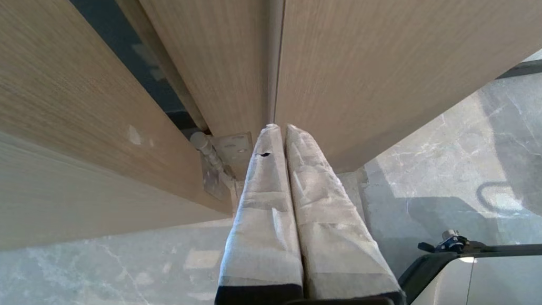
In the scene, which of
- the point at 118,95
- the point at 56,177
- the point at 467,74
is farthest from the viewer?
the point at 467,74

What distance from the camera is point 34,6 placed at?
93 mm

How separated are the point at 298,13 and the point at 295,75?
2.46 inches

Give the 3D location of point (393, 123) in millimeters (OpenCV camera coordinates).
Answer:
(125, -30, 354)

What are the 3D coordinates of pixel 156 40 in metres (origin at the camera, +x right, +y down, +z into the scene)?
(-0.061, -0.059, 0.178)

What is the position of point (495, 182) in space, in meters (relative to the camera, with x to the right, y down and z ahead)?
(0.451, 0.060, 0.707)

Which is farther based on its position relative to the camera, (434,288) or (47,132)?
(434,288)

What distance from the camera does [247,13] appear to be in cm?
15.8

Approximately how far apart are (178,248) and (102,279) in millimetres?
160

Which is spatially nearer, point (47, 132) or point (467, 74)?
point (47, 132)

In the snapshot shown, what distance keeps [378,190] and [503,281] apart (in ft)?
0.97

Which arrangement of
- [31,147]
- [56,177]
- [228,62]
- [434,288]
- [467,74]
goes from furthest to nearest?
[434,288] > [467,74] > [228,62] > [56,177] > [31,147]

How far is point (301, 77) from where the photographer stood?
0.21 meters

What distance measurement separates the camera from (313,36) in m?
0.17

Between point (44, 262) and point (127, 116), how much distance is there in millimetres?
683

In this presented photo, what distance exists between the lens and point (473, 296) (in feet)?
1.37

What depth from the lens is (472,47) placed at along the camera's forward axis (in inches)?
8.00

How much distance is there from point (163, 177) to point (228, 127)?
0.13m

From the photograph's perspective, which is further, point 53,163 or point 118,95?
point 118,95

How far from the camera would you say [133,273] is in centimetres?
65.9

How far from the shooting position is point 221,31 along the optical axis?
0.17 metres

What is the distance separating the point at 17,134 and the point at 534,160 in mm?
874

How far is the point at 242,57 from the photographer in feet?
0.65
